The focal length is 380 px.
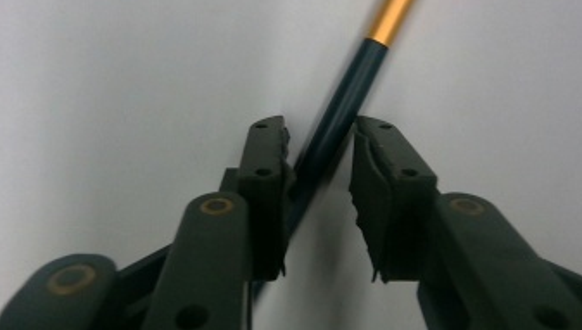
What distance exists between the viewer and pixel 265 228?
79 mm

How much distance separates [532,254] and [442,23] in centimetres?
7.2

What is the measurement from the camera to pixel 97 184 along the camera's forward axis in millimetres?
115

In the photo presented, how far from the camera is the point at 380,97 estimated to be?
10.9cm

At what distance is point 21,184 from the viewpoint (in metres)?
0.12

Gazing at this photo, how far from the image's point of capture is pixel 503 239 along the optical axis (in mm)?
62

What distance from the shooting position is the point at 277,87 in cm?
10.9

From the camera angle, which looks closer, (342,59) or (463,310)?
(463,310)

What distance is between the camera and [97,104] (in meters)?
0.11

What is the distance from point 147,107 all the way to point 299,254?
6.4 centimetres

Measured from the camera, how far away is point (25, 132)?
4.44 inches

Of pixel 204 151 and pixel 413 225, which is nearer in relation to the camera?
pixel 413 225

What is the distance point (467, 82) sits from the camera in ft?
0.35

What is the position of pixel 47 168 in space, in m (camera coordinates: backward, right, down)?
(-0.115, -0.075, 0.001)

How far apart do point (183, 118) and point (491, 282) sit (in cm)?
8.9

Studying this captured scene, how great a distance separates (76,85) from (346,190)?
0.09m

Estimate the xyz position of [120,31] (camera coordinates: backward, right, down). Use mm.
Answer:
(-107, -49, -38)

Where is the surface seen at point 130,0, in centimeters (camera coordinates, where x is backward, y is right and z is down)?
(-10.5, -4.5, -4.6)

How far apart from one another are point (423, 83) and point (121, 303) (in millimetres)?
93

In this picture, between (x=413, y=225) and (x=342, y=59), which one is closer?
(x=413, y=225)
